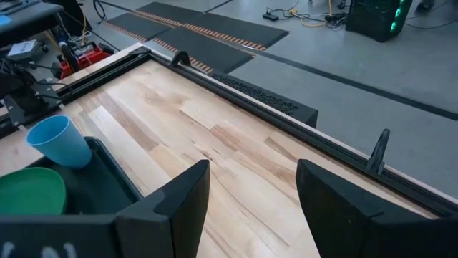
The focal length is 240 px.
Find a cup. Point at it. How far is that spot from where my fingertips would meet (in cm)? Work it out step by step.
Where the fingertips would meet: pixel (254, 170), depth ≈ 10.9 cm
Cup: pixel (59, 138), depth ≈ 42.5 cm
Forward = object depth - fingertip depth = 42.5 - 10.9 = 31.6 cm
Right of the fingertips ≈ -32.5 cm
Down from the fingertips ≈ -0.4 cm
Total distance = sqrt(forward^2 + right^2 + down^2) = sqrt(31.6^2 + (-32.5)^2 + (-0.4)^2) = 45.3 cm
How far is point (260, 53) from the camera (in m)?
2.370
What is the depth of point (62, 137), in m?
0.429
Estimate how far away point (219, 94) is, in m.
0.606
